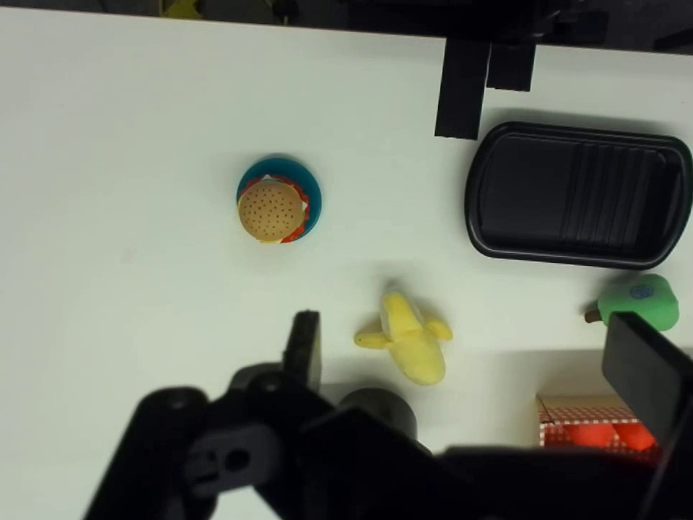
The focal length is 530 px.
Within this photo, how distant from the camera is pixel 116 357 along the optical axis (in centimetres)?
68.3

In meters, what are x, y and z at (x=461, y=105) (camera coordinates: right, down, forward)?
(0.133, -0.178, 0.608)

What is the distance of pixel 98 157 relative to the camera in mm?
624

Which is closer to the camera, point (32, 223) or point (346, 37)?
point (346, 37)

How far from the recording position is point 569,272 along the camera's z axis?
0.645 meters

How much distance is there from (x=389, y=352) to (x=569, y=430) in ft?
0.792

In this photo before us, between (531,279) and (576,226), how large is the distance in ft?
0.270

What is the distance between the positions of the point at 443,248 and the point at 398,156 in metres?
0.124

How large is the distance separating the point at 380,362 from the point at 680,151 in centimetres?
42.5

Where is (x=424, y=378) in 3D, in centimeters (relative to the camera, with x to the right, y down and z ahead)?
(9.2, 14.0, 62.4)

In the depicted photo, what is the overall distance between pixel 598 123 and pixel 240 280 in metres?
0.463

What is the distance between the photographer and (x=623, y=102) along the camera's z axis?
23.62 inches

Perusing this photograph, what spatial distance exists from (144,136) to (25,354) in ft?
1.061

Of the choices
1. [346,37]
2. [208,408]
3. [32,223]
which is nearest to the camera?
[208,408]

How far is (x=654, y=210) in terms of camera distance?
620mm

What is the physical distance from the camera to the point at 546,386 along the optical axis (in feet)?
2.230

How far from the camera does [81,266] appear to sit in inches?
25.81

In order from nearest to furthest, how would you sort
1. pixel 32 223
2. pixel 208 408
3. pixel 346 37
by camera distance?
pixel 208 408, pixel 346 37, pixel 32 223

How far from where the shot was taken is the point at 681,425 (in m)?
0.093

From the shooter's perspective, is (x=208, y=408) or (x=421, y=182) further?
(x=421, y=182)

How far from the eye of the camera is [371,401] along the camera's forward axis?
64.7 centimetres

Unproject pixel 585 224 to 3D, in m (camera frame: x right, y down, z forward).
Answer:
(0.287, -0.043, 0.629)
